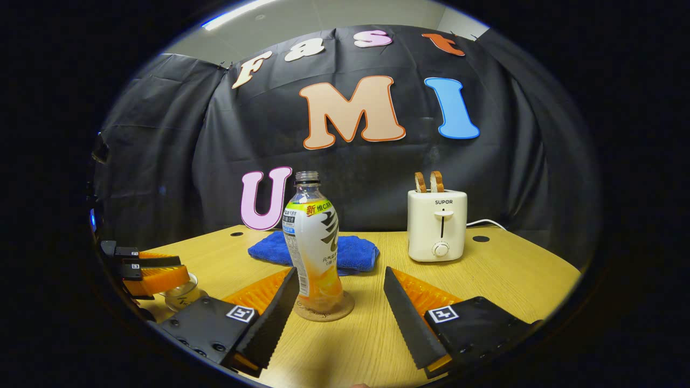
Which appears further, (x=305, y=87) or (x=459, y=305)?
(x=305, y=87)

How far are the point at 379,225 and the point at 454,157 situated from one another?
0.338 meters

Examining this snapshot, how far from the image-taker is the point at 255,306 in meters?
0.072

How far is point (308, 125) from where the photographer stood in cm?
56.5

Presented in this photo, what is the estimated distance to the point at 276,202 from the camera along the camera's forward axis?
0.627 m

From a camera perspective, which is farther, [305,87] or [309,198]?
[305,87]

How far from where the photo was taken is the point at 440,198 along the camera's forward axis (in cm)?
26.2

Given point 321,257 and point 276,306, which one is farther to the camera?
point 321,257

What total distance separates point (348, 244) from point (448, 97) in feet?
1.894

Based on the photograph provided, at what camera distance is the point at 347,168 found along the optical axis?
546 millimetres

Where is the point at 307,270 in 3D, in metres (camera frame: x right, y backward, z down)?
(-0.039, -0.157, 0.082)

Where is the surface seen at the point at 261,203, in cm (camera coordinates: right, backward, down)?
(-36.7, -67.7, 2.4)

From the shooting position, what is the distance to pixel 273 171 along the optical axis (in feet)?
2.115

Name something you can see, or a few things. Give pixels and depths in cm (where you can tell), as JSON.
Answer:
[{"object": "water bottle", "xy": [315, 242]}, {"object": "wooden table", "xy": [517, 275]}, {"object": "folded blue towel", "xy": [353, 253], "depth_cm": 30.4}, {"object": "round coaster", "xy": [345, 311], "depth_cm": 17.7}, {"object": "teacup", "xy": [180, 295]}, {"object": "white toaster", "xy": [437, 226], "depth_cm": 26.9}]

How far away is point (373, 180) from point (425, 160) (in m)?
0.174

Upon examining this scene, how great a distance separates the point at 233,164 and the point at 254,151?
143mm

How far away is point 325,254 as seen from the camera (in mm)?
157

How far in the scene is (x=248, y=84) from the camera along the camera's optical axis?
0.628m
